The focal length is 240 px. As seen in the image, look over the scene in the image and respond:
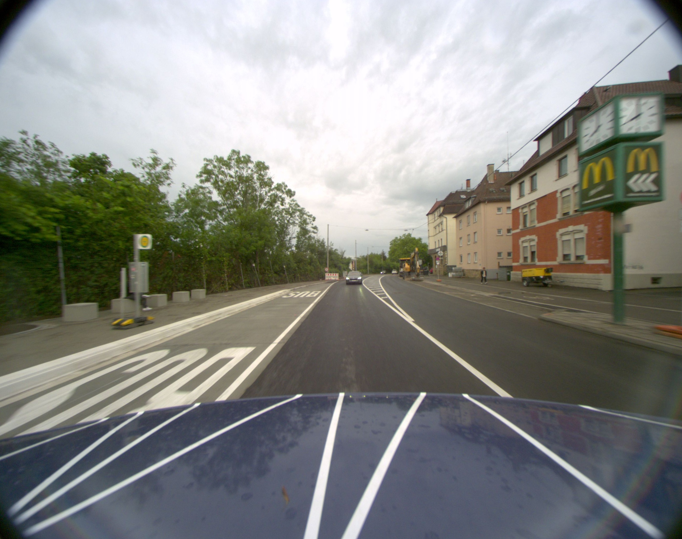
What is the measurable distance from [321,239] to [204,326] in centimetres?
4108

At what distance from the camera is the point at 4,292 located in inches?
278

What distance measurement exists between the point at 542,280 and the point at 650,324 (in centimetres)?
1191

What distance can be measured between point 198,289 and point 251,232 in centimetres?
813

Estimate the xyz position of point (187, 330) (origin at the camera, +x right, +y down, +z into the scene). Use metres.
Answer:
(-4.45, 1.78, 6.96)

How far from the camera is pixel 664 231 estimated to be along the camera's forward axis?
13612 millimetres

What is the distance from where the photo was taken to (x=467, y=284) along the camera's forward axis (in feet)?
73.1

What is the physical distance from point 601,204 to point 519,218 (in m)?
20.4

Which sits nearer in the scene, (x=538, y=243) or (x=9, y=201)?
(x=9, y=201)

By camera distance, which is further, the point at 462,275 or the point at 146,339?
the point at 462,275

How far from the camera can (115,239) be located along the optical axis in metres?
10.1

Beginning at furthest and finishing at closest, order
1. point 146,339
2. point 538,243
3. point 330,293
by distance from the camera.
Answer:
point 538,243 > point 330,293 > point 146,339

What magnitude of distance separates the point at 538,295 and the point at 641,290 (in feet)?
19.5

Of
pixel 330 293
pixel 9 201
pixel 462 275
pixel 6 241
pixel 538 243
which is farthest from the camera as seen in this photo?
pixel 462 275

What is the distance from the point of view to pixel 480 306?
10197mm

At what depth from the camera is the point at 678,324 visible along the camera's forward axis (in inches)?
256

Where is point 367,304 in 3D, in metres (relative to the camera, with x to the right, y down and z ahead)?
(1.27, 1.67, 11.50)

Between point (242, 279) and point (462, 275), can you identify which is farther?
point (462, 275)

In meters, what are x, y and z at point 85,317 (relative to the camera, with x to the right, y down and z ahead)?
(-7.78, 1.47, 7.35)

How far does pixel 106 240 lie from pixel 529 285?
25078 mm

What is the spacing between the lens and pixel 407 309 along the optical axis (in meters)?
9.77

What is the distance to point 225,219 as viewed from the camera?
24.9m

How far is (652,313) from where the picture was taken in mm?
8000
